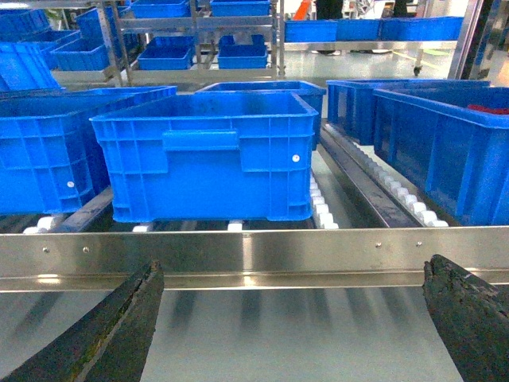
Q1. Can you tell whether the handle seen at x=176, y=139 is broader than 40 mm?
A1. No.

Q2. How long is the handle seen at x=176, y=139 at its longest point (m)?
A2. 0.101 m.

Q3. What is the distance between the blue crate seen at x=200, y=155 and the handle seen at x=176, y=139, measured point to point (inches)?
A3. 1.6 in.

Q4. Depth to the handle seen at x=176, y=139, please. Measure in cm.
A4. 42.7 cm.

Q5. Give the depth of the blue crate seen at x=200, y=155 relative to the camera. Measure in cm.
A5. 44.8 cm.

